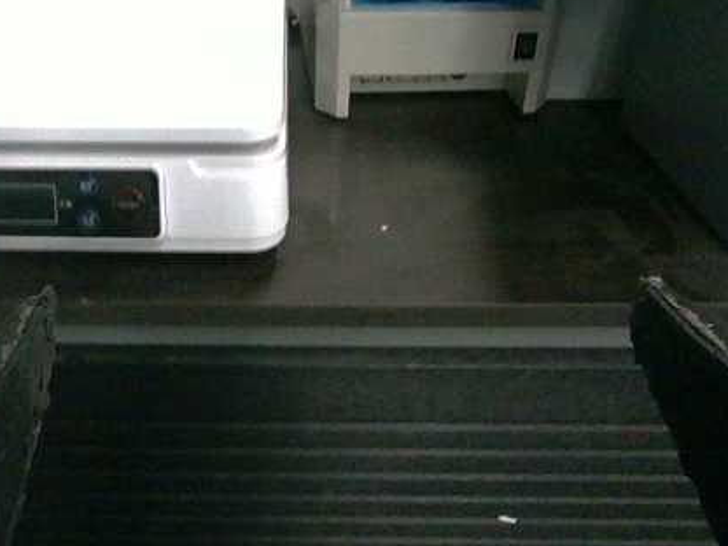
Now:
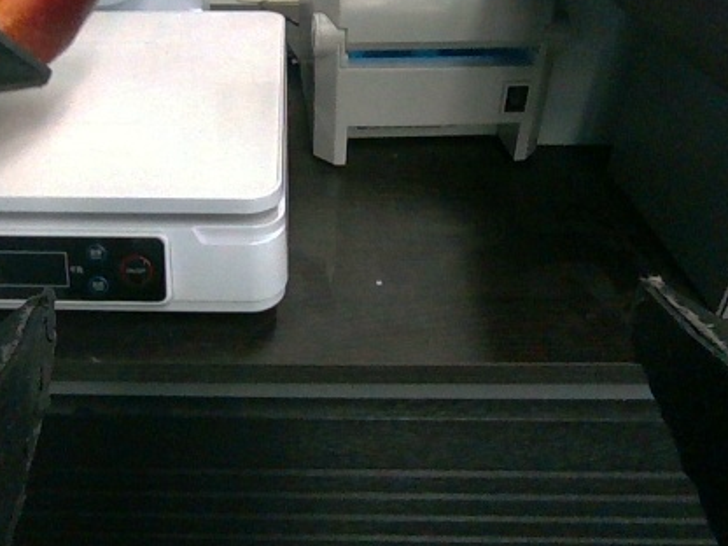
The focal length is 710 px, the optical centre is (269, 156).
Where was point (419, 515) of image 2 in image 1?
[426, 472]
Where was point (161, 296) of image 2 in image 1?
[155, 233]
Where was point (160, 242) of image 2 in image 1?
[153, 175]
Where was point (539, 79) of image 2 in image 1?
[549, 25]
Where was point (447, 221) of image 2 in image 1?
[454, 171]
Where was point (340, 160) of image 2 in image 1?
[342, 112]
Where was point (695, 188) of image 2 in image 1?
[715, 128]
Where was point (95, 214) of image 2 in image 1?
[85, 144]
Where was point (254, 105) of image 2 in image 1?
[253, 45]
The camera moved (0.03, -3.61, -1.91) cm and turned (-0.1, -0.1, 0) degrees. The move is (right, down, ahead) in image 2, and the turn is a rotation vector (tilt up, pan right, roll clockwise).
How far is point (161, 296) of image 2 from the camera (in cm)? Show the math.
In image 1: (155, 233)
Lens distortion: small
Without the rotation = (155, 233) rotated by (0.1, 0.1, 0) degrees = (156, 232)
Disparity in y = 232 − 296 = -64 px
Pixels from centre = 232 − 156 = 76 px
Depth = (focal length × move down − pixels from centre × move ahead) ÷ disparity = (710 × (-3.61) − 76 × (-1.91)) ÷ (-64) = (-2563.1 − (-145.16)) ÷ (-64) = -2417.94 ÷ (-64) = 37.8 cm
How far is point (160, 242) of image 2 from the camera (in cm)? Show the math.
In image 1: (153, 175)
Lens distortion: small
Without the rotation = (153, 175) rotated by (0.1, 0.1, 0) degrees = (154, 174)
Disparity in y = 174 − 242 = -68 px
Pixels from centre = 174 − 156 = 18 px
Depth = (focal length × move down − pixels from centre × move ahead) ÷ disparity = (710 × (-3.61) − 18 × (-1.91)) ÷ (-68) = (-2563.1 − (-34.38)) ÷ (-68) = -2528.72 ÷ (-68) = 37.2 cm
